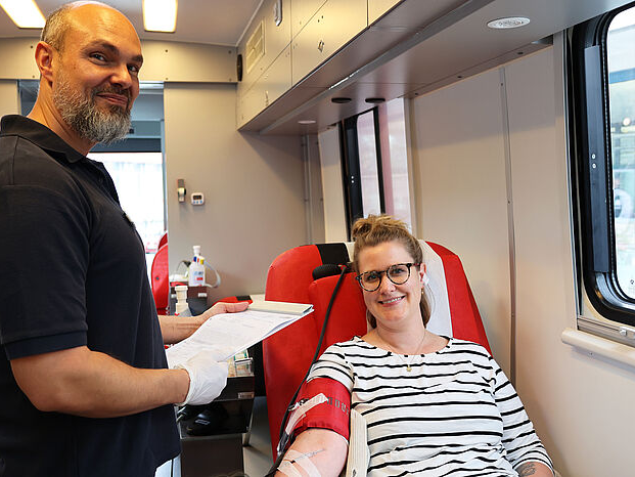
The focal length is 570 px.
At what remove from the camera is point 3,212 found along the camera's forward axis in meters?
0.95

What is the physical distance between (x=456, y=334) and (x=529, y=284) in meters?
0.39

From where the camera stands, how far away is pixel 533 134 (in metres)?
2.33

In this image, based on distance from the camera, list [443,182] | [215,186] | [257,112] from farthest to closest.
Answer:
1. [215,186]
2. [257,112]
3. [443,182]

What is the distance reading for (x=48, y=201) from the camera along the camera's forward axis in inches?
39.0

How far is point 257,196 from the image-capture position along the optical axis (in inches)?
185

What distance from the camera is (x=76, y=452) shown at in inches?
44.2

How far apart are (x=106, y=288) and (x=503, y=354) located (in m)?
2.03

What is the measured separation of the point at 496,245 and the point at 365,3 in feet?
4.14

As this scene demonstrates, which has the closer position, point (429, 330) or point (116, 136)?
point (116, 136)

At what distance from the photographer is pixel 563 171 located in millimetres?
2159

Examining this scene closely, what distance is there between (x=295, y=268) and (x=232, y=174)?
7.69 feet

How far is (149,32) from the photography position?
4.20 m

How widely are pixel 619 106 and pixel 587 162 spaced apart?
21cm

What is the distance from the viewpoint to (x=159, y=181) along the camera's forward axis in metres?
8.95

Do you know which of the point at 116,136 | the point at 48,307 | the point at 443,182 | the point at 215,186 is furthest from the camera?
the point at 215,186

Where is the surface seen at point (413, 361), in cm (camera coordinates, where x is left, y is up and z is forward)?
(-34, -44, 201)

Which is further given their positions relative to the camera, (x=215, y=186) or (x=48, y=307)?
(x=215, y=186)

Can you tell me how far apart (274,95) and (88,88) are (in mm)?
2146

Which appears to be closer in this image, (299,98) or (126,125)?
(126,125)

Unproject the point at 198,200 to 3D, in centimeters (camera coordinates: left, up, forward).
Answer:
(95, 31, 453)

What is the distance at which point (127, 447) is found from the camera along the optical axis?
3.86ft

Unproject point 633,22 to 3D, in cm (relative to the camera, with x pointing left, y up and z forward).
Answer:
(-102, 70, 186)
